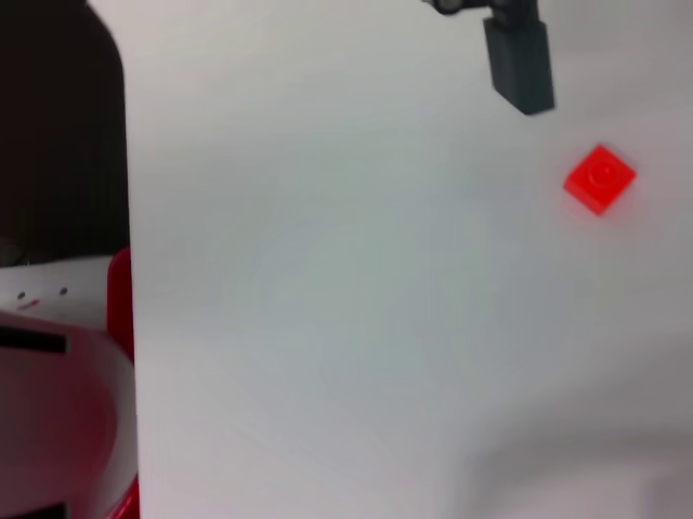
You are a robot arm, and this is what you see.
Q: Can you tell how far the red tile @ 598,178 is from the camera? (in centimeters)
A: 21.3 cm.
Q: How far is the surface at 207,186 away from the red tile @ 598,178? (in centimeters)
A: 14.0 cm.
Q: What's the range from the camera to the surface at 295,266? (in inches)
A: 9.4 in.
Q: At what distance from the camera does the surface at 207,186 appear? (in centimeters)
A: 25.1 cm.
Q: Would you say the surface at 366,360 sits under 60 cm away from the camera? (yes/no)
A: Yes.
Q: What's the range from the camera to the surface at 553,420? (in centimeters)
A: 21.0 cm.
